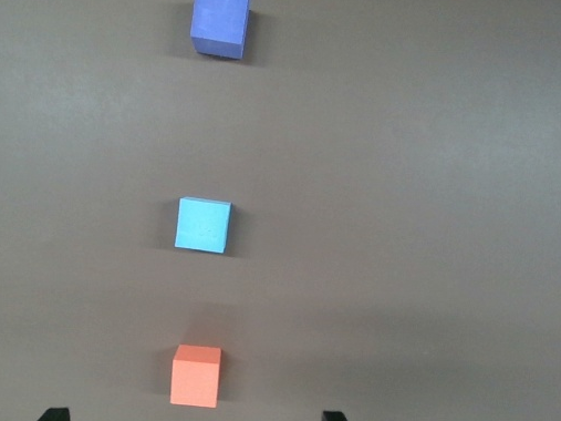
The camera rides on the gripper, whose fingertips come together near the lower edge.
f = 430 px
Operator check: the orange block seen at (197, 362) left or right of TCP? left
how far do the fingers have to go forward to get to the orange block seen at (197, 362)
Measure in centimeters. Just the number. 38.7
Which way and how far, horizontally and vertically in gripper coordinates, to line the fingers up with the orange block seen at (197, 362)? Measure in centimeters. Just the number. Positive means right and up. [-2.6, -11.5]
